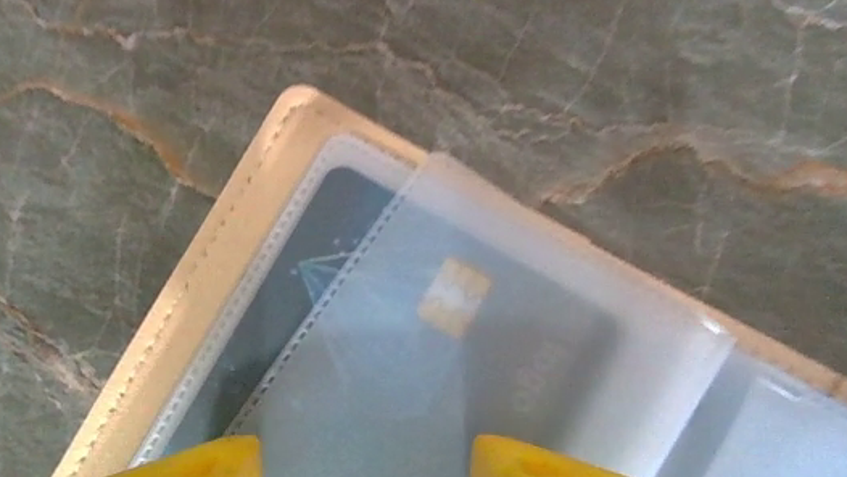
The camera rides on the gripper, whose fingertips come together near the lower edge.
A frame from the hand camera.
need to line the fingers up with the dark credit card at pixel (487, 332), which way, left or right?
right
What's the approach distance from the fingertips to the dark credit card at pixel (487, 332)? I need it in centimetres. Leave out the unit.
1.4
